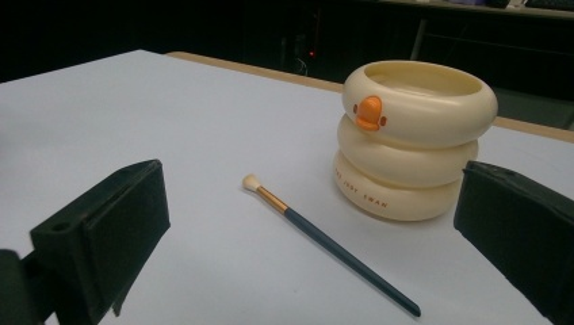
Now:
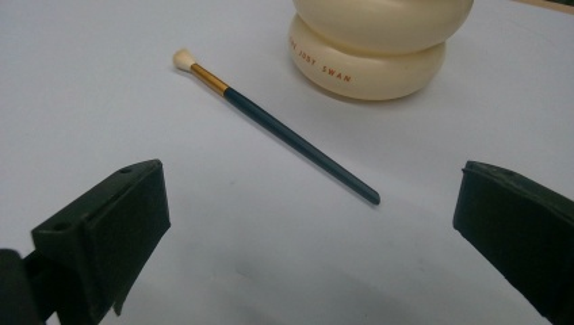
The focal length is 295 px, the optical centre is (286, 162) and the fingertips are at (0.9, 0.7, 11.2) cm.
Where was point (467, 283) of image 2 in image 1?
out of view
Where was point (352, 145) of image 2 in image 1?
[391, 260]
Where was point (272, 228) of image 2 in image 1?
out of view
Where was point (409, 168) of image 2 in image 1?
[443, 284]
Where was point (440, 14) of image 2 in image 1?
[452, 160]
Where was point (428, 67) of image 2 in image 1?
[448, 197]
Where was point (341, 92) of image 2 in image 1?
[379, 213]
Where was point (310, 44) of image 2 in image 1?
[353, 176]
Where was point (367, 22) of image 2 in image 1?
[398, 167]
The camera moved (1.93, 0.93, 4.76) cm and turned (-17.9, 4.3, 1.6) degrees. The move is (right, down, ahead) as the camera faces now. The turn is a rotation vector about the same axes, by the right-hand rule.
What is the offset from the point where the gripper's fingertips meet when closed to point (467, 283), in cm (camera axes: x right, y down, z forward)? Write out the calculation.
Match in image 1: out of view, so can't triangulate
Estimated depth ≈ 12.1 cm
Right of the camera = (x - centre x) · depth / focal length = (467 - 286) · 12.1 / 295 = 7.4 cm
Down from the camera = (y - centre y) · depth / focal length = (283 - 162) · 12.1 / 295 = 5.0 cm
From the fingertips = (right, down, depth) - fingertips = (7.4, 5.0, 12.1) - (0.9, 0.7, 11.2) = (6.5, 4.3, 0.9) cm
Between the fingers? no
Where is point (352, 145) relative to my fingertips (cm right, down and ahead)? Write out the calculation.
Match in image 1: (391, 260)
Lens distortion: small
Corrected for the turn = (391, 260) rotated by (17.9, -4.3, -1.6) degrees = (363, 161)
Parallax in y = 161 - 145 = 16 px
Pixels from centre = 161 - 162 = -1 px
Depth = (focal length · move down - pixels from centre · move ahead) / parallax = (295 · 0.93 - (-1) · 4.76) / 16 = (274.35 - (-4.76)) / 16 = 279.11 / 16 = 17.4 cm
Right of the camera = (x - centre x) · depth / focal length = (352 - 286) · 17.4 / 295 = 3.9 cm
Down from the camera = (y - centre y) · depth / focal length = (145 - 162) · 17.4 / 295 = -1.0 cm
From the fingertips = (right, down, depth) - fingertips = (3.9, -1.0, 17.4) - (0.9, 0.7, 11.2) = (3.0, -1.7, 6.2) cm
Between the fingers? no
